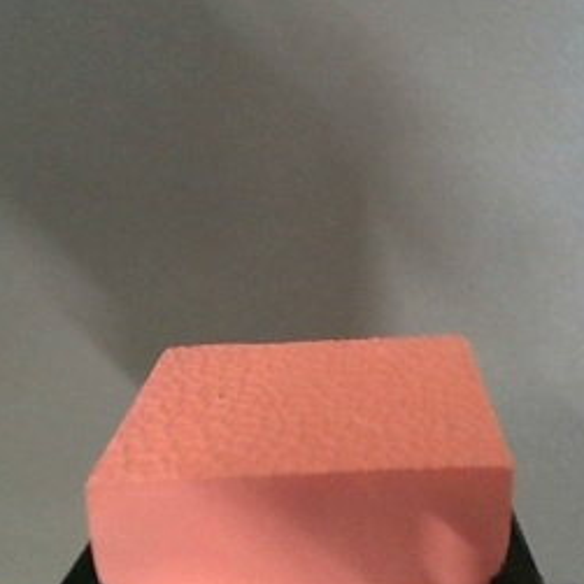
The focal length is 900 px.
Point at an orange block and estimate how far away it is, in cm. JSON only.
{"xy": [303, 501], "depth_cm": 12.6}
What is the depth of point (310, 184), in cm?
22.5
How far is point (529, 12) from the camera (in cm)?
20.7
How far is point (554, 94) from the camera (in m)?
0.211
